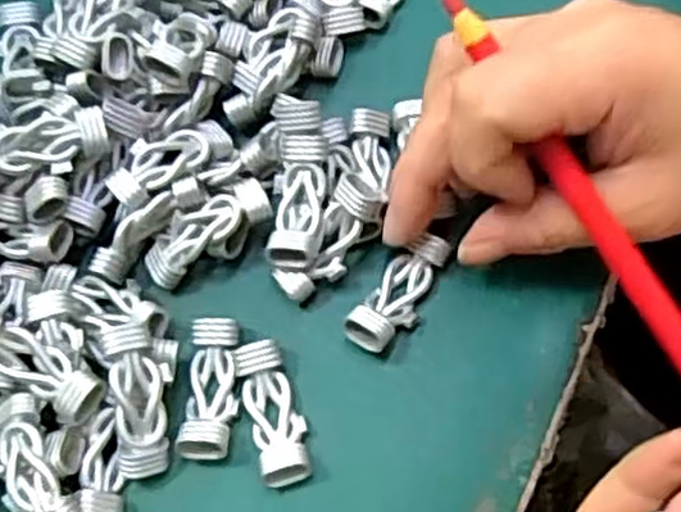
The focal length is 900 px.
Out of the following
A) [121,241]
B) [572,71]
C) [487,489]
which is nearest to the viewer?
[572,71]

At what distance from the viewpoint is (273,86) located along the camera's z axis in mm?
315

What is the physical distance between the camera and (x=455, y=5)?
254 mm

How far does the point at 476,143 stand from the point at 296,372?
9.5 cm

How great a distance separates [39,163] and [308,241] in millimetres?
90

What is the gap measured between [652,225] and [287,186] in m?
0.116

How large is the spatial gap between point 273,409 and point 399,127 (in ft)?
0.347

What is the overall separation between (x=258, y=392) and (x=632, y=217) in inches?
4.90

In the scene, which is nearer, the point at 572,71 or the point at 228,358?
the point at 572,71

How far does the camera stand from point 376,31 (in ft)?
1.099

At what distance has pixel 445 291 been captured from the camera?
29.4cm

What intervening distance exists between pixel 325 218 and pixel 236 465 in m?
0.083

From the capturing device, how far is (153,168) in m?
0.302

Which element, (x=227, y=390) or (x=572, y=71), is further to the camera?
(x=227, y=390)

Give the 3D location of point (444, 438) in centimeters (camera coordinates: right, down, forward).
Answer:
(3.2, 5.6, 27.5)

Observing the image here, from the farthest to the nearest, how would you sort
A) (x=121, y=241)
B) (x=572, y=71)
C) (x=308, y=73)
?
(x=308, y=73) → (x=121, y=241) → (x=572, y=71)

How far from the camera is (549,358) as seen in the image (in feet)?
0.928

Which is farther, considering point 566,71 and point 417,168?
point 417,168

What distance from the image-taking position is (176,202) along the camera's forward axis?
29.5 cm

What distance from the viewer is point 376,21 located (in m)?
0.333

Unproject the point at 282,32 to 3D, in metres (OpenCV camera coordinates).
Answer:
(-0.021, -0.080, 0.327)

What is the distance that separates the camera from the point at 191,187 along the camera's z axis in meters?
0.295

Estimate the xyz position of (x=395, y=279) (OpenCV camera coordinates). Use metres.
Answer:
(0.018, 0.008, 0.294)
